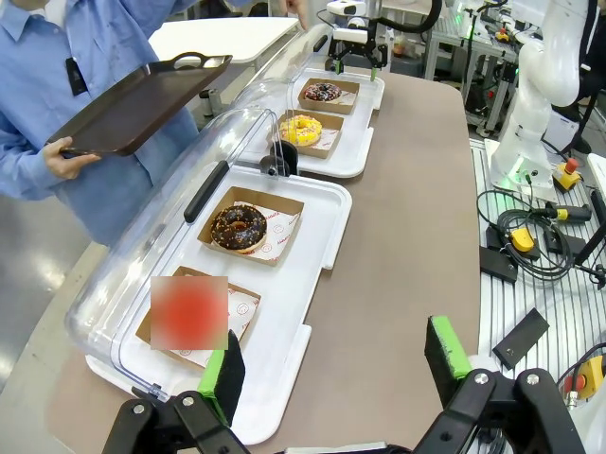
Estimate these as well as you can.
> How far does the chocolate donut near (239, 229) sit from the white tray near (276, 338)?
Best guess: 0.186 m.
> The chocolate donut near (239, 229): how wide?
My estimate is 0.090 m.
